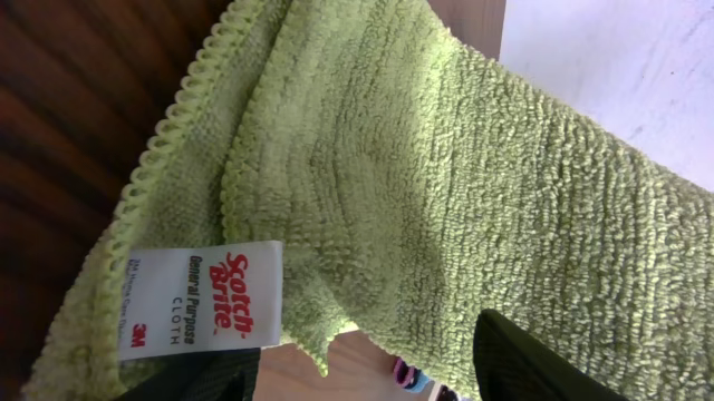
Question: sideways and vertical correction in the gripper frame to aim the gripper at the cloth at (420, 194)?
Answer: The sideways and vertical offset from the gripper's axis to the cloth at (420, 194) is 1.9 cm to the right and 2.7 cm up.

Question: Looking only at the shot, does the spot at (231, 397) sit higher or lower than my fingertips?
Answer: The spot at (231, 397) is lower in the shot.

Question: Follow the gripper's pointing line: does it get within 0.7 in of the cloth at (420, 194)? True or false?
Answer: False

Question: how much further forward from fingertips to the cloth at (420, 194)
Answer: Depth-wise, along the approach, the cloth at (420, 194) lies in front of the fingers by 2.6 cm.

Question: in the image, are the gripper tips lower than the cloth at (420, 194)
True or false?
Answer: True.

